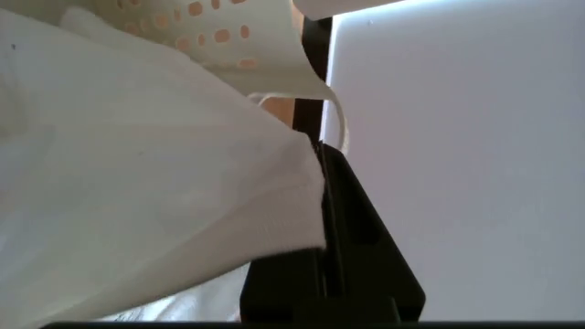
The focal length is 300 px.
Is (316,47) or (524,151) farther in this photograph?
(316,47)

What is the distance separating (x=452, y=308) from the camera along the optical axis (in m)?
0.587

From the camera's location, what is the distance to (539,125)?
1.700 ft

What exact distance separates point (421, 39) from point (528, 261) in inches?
19.01

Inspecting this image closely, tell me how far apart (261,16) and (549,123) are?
20.48 inches

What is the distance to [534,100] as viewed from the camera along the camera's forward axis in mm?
525

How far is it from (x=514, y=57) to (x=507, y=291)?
427mm

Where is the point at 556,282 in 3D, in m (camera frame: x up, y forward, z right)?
(-0.194, 0.495, 0.439)

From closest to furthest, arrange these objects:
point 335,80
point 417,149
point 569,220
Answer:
point 569,220 → point 417,149 → point 335,80

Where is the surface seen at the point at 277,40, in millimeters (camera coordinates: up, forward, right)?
(133, 315, -16)

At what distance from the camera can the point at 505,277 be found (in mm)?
538

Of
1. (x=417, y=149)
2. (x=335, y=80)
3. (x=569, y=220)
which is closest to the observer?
(x=569, y=220)

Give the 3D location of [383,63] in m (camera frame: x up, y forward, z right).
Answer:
(0.244, 0.708, 0.216)

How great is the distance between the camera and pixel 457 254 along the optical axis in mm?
587

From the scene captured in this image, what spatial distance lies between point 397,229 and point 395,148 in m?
0.182

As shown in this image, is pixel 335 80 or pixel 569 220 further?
pixel 335 80

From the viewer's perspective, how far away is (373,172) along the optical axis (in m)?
0.706

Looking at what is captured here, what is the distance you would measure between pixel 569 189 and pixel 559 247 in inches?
3.82

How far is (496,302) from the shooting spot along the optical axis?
0.545 m

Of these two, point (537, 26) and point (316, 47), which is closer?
point (537, 26)

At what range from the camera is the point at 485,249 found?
0.558 m

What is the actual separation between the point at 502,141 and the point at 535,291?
0.872 feet

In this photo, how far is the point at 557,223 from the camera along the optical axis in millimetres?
497
